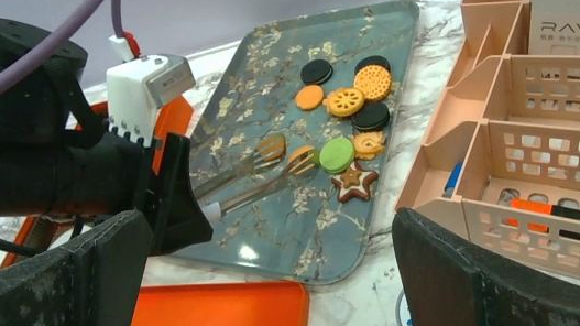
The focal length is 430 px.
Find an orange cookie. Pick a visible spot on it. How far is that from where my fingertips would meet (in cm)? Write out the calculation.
Where the fingertips would meet: pixel (266, 220), depth ≈ 14.9 cm
Orange cookie: pixel (373, 78), depth ≈ 54.8 cm
Ahead = object depth − fingertip depth = 54.8 − 14.9 = 39.9 cm
Right of the fingertips ≈ 12.1 cm
Down from the fingertips ≈ -12.8 cm
Straight-line distance = √(ahead² + right² + down²) = √(39.9² + 12.1² + (-12.8)²) = 43.6 cm
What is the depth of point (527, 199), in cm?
39.4
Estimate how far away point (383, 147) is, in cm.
50.0
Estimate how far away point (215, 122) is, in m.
0.669
